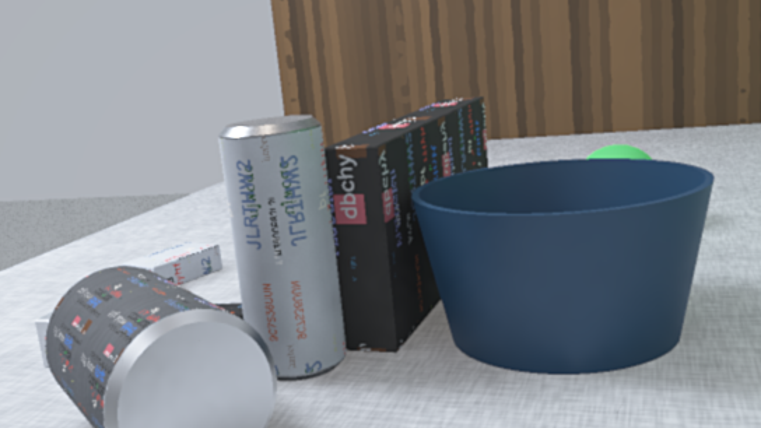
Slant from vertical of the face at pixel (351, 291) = 0°
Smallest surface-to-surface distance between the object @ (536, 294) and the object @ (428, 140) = 6 mm
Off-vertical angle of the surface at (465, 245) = 11°
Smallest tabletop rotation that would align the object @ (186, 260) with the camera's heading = 37°
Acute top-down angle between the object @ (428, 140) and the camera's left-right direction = 71°
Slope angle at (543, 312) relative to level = 79°
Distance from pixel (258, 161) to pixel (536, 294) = 148 mm
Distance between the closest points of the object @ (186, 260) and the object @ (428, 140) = 169 mm
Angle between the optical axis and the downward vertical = 78°
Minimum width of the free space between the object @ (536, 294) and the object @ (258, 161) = 44 mm
